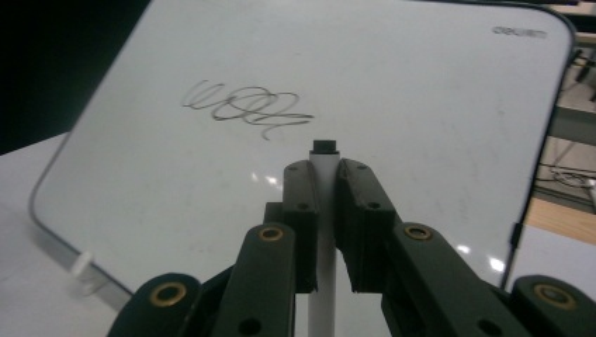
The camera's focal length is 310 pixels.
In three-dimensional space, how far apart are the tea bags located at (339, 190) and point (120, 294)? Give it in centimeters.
Not visible.
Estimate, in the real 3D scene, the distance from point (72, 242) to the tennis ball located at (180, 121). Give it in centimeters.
No tennis ball in view.
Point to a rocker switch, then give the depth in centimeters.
Can't see any rocker switch.
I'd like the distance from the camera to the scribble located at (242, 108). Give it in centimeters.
25.8
